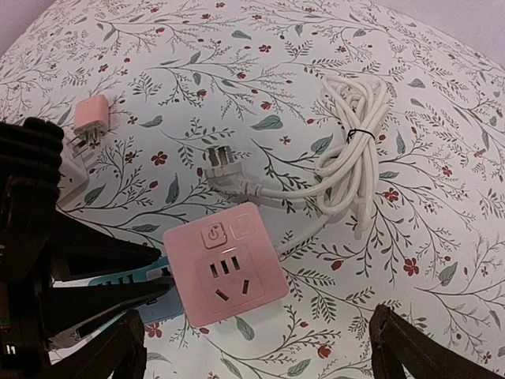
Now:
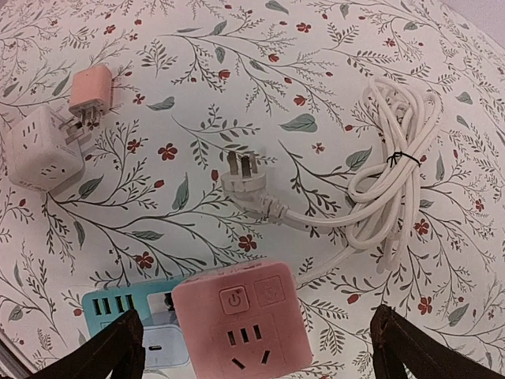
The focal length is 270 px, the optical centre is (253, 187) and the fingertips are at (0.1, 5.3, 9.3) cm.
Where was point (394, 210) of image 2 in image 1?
[356, 176]
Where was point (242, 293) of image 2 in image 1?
[219, 228]
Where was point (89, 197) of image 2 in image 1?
[93, 203]
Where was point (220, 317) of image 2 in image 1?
[203, 252]
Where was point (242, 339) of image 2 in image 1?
[223, 271]
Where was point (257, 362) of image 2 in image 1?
[238, 292]
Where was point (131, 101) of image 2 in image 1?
[126, 122]
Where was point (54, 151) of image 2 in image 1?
[63, 161]
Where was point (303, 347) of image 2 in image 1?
[278, 275]
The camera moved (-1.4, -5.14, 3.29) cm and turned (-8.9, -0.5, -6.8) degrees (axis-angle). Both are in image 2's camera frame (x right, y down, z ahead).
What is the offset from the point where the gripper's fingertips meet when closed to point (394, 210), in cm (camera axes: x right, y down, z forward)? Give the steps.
Same point in image 1: (356, 176)
Lens distortion: large, but it mostly cancels out here
With the camera's turn undone = (356, 176) rotated by (8.9, 0.5, 6.8) degrees = (363, 146)
Parallax in y = 146 - 210 = -64 px
Pixels from centre = 146 - 187 = -41 px
Depth = (focal length · move down - pixels from centre · move ahead) / parallax = (270 · (-5.14) - (-41) · 3.29) / (-64) = (-1387.8 - (-134.89)) / (-64) = -1252.91 / (-64) = 19.6 cm
Right of the camera ≈ 11.3 cm
Down from the camera ≈ 1.8 cm
Offset = (right, down, depth) - fingertips = (11.3, 1.8, 19.6) - (0.1, 5.3, 9.3) = (11.2, -3.5, 10.3) cm
Would closing now pinch that exact spot? no
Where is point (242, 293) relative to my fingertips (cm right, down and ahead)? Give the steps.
Same point in image 1: (219, 228)
Lens distortion: small
With the camera's turn undone = (219, 228) rotated by (8.9, 0.5, 6.8) degrees = (220, 182)
Parallax in y = 182 - 293 = -111 px
Pixels from centre = 182 - 187 = -5 px
Depth = (focal length · move down - pixels from centre · move ahead) / parallax = (270 · (-5.14) - (-5) · 3.29) / (-111) = (-1387.8 - (-16.45)) / (-111) = -1371.35 / (-111) = 12.4 cm
Right of the camera ≈ -0.5 cm
Down from the camera ≈ 5.1 cm
Offset = (right, down, depth) - fingertips = (-0.5, 5.1, 12.4) - (0.1, 5.3, 9.3) = (-0.6, -0.2, 3.1) cm
Would closing now pinch that exact spot? no
